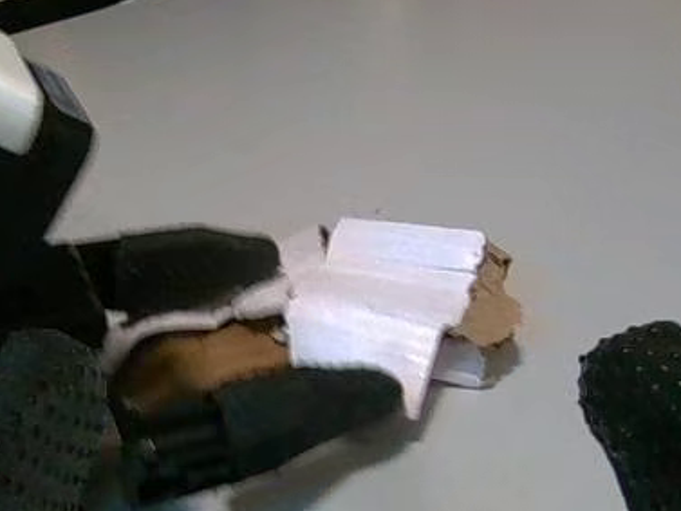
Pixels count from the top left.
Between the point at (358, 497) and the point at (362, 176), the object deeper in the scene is the point at (362, 176).
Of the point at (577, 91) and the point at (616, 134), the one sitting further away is the point at (577, 91).
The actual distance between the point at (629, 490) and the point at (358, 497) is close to 115 mm.
